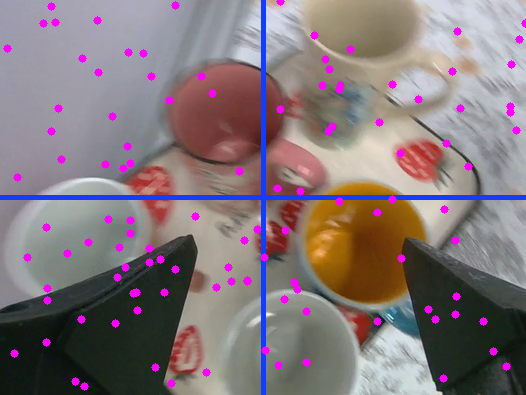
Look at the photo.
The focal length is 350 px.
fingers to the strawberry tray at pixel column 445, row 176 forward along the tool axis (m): 0.178
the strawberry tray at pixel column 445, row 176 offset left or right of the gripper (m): right 0.153
